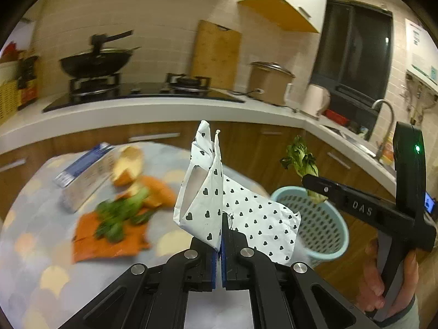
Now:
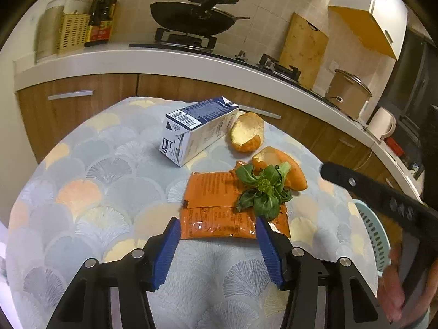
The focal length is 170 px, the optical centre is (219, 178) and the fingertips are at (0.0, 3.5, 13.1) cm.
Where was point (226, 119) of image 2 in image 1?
[104, 163]
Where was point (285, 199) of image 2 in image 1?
[136, 222]
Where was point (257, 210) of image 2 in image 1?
[107, 236]
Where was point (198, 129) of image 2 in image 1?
[72, 183]
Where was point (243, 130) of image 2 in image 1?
[123, 165]
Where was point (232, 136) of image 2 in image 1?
[113, 175]
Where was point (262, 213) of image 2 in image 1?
[110, 238]
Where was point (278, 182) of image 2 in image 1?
[122, 210]
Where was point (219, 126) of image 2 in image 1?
[99, 170]
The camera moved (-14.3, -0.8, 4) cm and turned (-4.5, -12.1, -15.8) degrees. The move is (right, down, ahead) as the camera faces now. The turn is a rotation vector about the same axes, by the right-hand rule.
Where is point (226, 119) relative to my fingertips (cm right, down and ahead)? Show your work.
Same point in image 1: (104, 163)
Lens distortion: too large to triangulate
Depth ≈ 24.3 cm
Right of the camera ≈ 1.1 cm
Down from the camera ≈ -8.7 cm
Offset = (right, down, depth) − fingertips = (1.1, -8.7, 24.3) − (0.0, 3.5, 13.1) = (1.1, -12.2, 11.2) cm
If I closed now, would that point be between the fingertips? no
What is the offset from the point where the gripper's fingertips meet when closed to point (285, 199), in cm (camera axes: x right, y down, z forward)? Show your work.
Same point in image 1: (136, 222)
Lens distortion: too large to triangulate
Depth ≈ 16.9 cm
Right of the camera ≈ 6.9 cm
Down from the camera ≈ 2.3 cm
Offset = (right, down, depth) − fingertips = (6.9, 2.3, 16.9) − (0.0, 3.5, 13.1) = (6.9, -1.2, 3.8) cm
If I closed now, would that point be between the fingertips? no
